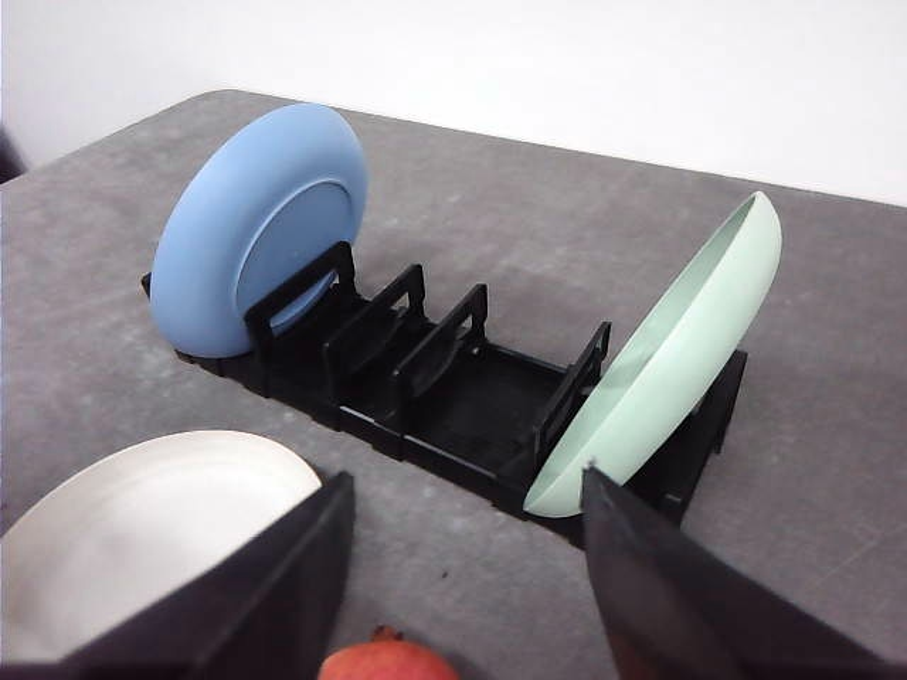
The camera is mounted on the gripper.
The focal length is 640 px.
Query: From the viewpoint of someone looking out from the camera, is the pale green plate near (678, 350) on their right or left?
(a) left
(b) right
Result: (b)
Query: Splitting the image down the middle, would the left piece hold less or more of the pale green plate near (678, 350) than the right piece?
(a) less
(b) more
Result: (a)
